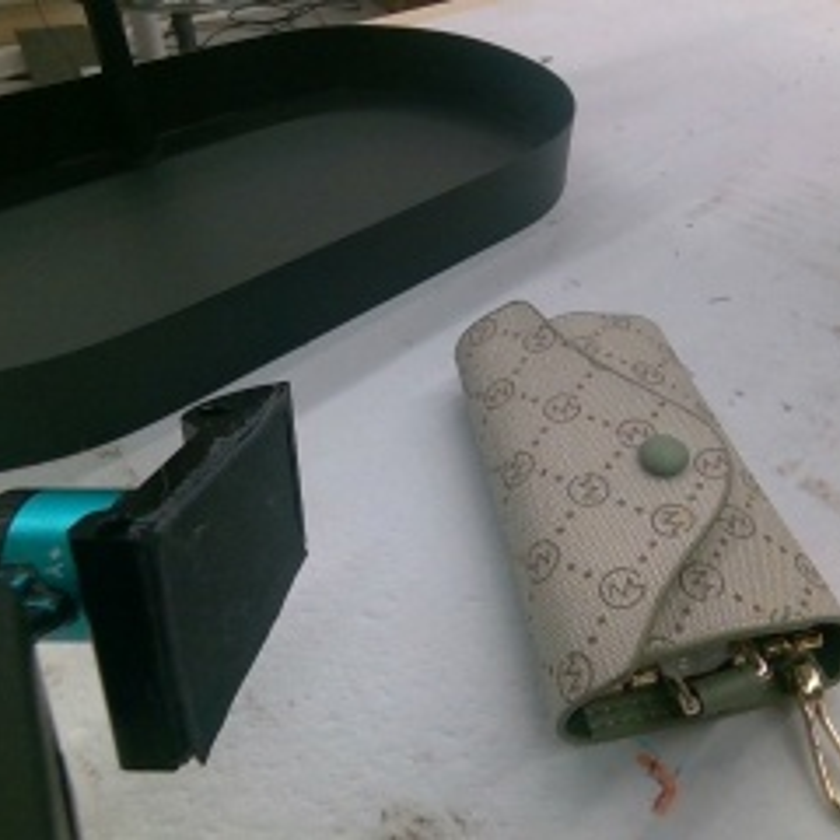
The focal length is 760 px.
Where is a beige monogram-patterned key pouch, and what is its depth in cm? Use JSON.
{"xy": [687, 621], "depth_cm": 13.7}
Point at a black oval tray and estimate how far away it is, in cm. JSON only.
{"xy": [50, 267], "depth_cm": 24.7}
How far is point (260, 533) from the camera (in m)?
0.091
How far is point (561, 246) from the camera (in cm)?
28.2
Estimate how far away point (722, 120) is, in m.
0.393
